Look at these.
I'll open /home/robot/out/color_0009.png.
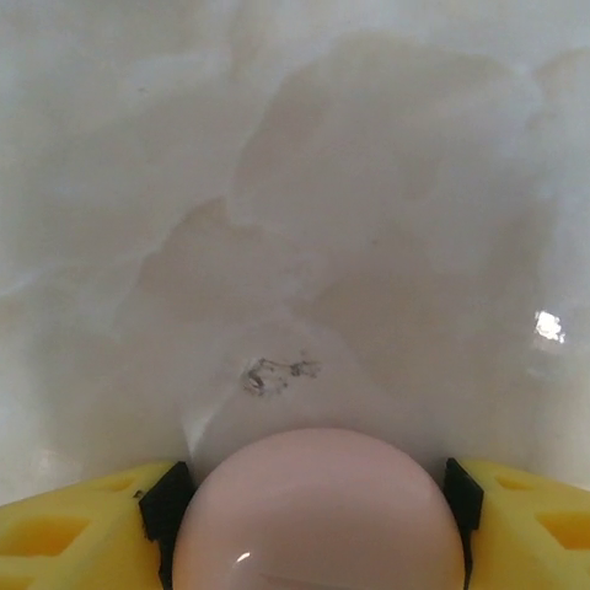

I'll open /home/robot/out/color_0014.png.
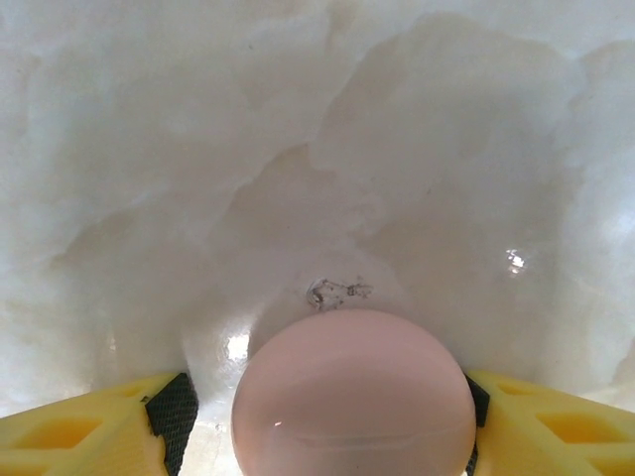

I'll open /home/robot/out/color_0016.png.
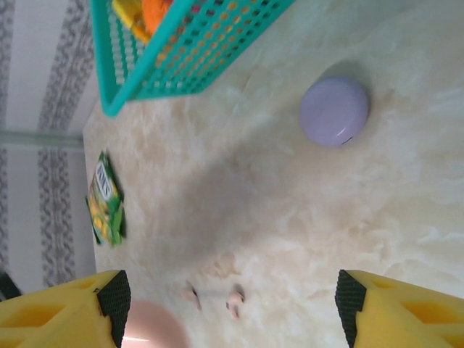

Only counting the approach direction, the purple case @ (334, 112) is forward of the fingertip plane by 12.0 centimeters.
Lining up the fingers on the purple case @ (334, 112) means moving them 6.8 centimeters to the right and 2.9 centimeters up.
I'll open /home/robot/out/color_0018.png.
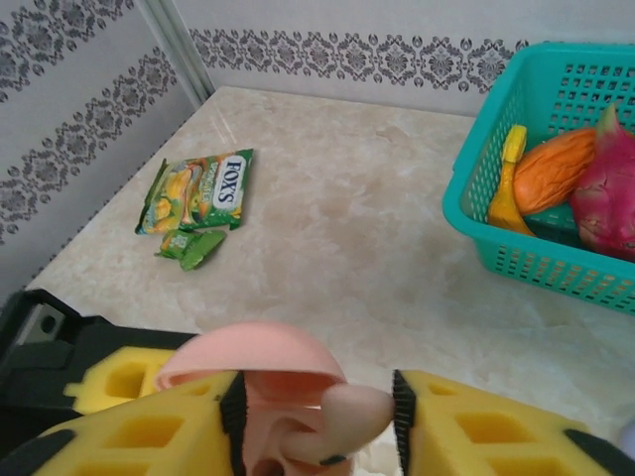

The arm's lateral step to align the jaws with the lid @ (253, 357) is 1.5 centimeters to the left.
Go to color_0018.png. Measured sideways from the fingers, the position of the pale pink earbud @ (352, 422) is 0.7 centimeters to the right.
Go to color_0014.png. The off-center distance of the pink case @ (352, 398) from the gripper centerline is 0.6 centimeters to the right.
